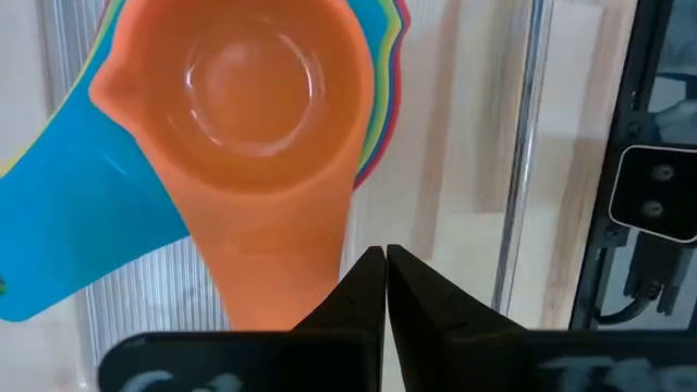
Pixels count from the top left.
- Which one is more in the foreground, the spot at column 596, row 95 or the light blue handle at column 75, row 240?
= light blue handle at column 75, row 240
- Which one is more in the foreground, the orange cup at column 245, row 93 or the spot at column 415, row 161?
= orange cup at column 245, row 93
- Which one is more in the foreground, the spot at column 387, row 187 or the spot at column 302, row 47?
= spot at column 302, row 47
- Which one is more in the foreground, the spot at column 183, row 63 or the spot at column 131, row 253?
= spot at column 183, row 63
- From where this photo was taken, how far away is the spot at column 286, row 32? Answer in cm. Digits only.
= 13.6
